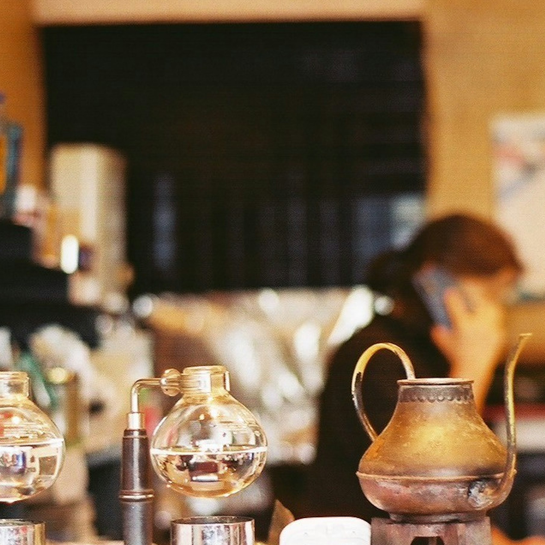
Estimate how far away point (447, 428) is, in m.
1.44
